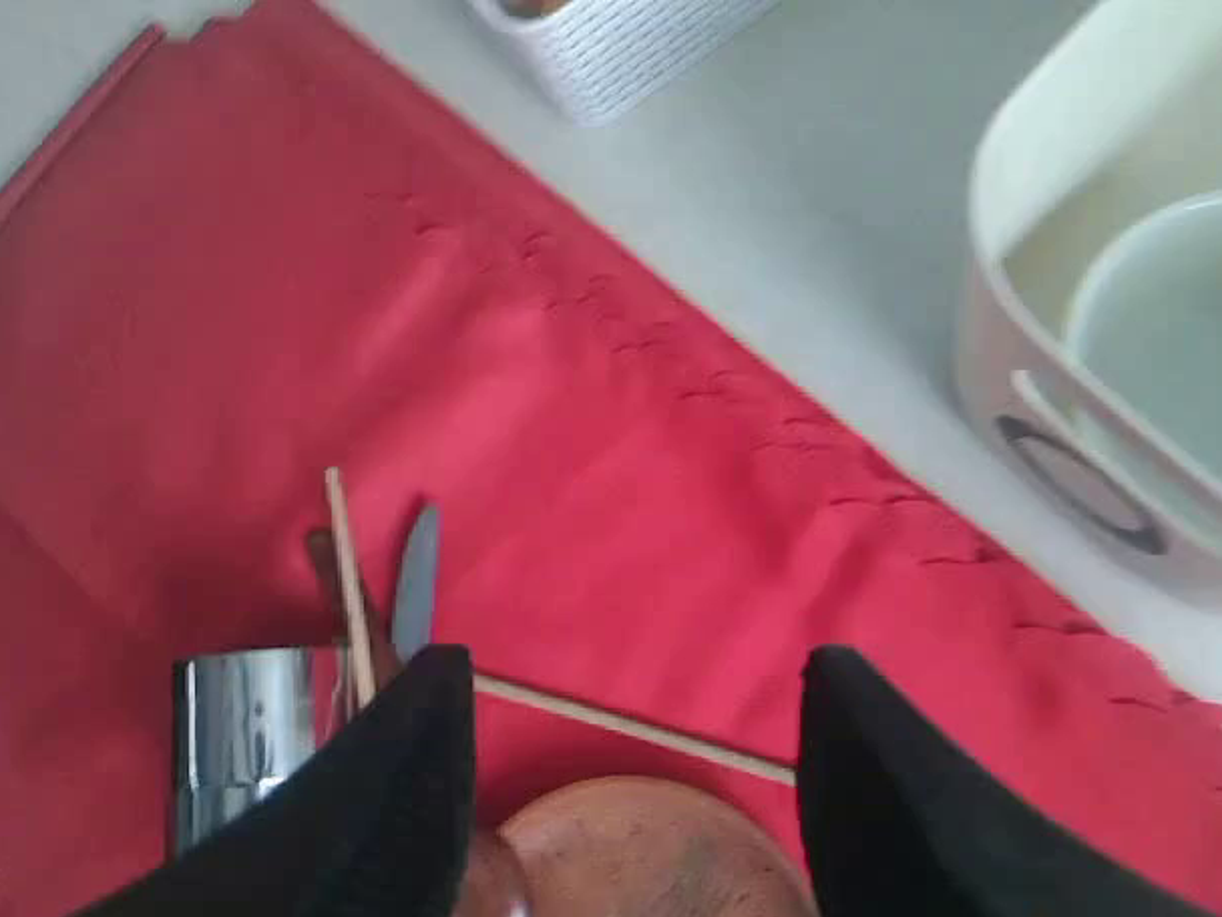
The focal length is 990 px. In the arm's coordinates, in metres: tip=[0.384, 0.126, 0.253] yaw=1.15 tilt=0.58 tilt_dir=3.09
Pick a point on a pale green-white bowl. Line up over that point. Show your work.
Pale green-white bowl: pixel (1190, 362)
Where the gripper would land: (775, 651)
Gap right in the picture ≈ 0.153 m
Gap up in the picture ≈ 0.109 m
Picture right, in the arm's axes = (cos(yaw), sin(yaw)) = (cos(1.15), sin(1.15)) = (0.408, 0.913)
Picture up, in the arm's axes = (-sin(yaw), cos(yaw)) = (-0.913, 0.408)
Move = gap right × picture right + gap up × picture up = 0.153 × (0.408, 0.913) + 0.109 × (-0.913, 0.408) = (-0.037, 0.184) m
Goal = tip + move = (0.384, 0.126) + (-0.037, 0.184) = (0.347, 0.310) m
Distance to move = √((-0.037)² + 0.184²) = 0.188 m
Lined up already (within 0.02 m)? 0.188 ≥ 0.02, so no
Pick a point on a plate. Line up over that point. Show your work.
Plate: pixel (658, 885)
Where the gripper would land: (775, 651)
Gap right in the picture ≈ -0.042 m
Gap up in the picture ≈ -0.083 m
Picture right, in the arm's axes = (cos(yaw), sin(yaw)) = (cos(1.15), sin(1.15)) = (0.408, 0.913)
Picture up, in the arm's axes = (-sin(yaw), cos(yaw)) = (-0.913, 0.408)
Move = gap right × picture right + gap up × picture up = -0.042 × (0.408, 0.913) + (-0.083) × (-0.913, 0.408) = (0.059, -0.072) m
Goal = tip + move = (0.384, 0.126) + (0.059, -0.072) = (0.443, 0.054) m
Distance to move = √(0.059² + (-0.072)²) = 0.093 m
Lined up already (within 0.02 m)? 0.093 ≥ 0.02, so no
